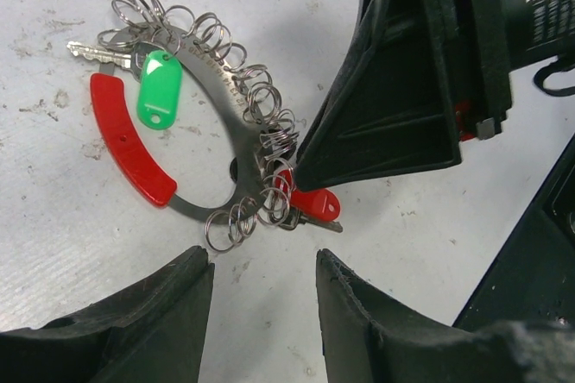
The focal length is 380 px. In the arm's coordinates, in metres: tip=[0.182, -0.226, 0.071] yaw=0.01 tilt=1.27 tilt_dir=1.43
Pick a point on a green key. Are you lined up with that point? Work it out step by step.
Green key: at (158, 91)
Going straight down, the gripper lands at: (216, 278)
Error right in the picture ≈ -0.043 m
Error up in the picture ≈ 0.103 m
Picture right, in the arm's axes = (cos(yaw), sin(yaw)) = (cos(0.01), sin(0.01)) = (1.000, 0.010)
Picture up, in the arm's axes = (-sin(yaw), cos(yaw)) = (-0.010, 1.000)
Move = error right × picture right + error up × picture up = -0.043 × (1.000, 0.010) + 0.103 × (-0.010, 1.000) = (-0.044, 0.103) m
Target = tip + move = (0.182, -0.226) + (-0.044, 0.103) = (0.138, -0.123) m
Distance to move = √((-0.044)² + 0.103²) = 0.112 m
Lined up (within 0.02 m)? 0.112 ≥ 0.02, so no
